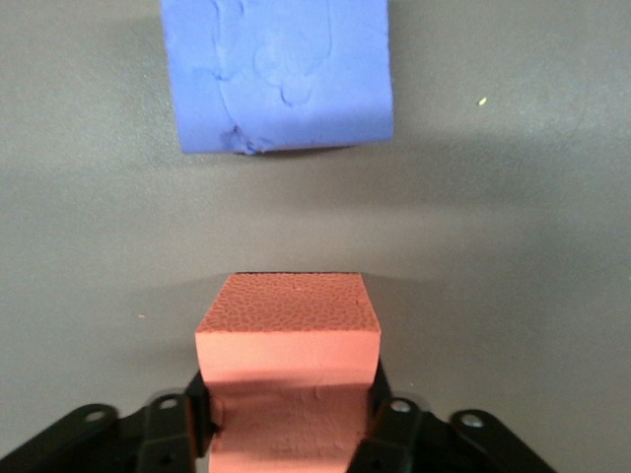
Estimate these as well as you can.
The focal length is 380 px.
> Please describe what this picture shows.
A black gripper holds an orange block above a grey surface, with a blue block partly visible at the top of the picture.
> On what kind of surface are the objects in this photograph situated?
A plain grey surface
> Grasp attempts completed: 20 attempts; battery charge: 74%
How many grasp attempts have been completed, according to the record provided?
20 attempts
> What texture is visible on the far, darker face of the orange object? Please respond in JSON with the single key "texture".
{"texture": "pebbled"}
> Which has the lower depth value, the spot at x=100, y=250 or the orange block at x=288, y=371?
orange block at x=288, y=371
